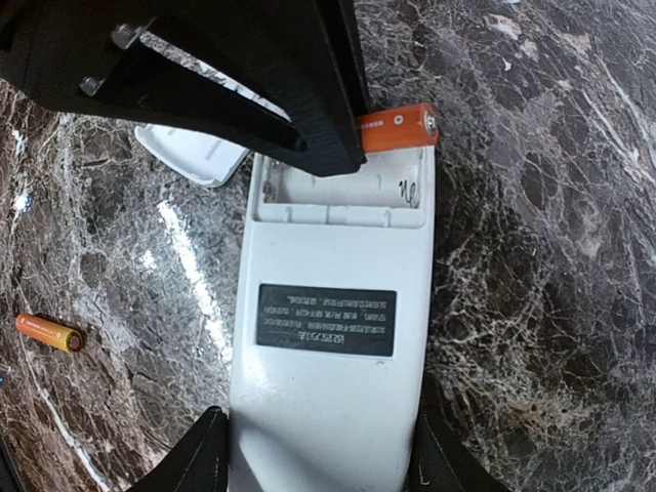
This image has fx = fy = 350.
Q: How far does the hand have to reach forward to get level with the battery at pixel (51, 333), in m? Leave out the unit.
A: 0.027
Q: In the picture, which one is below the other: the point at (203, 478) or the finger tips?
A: the point at (203, 478)
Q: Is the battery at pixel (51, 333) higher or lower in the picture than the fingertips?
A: higher
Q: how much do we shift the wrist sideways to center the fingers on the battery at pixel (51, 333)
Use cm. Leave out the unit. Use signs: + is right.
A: -11.4
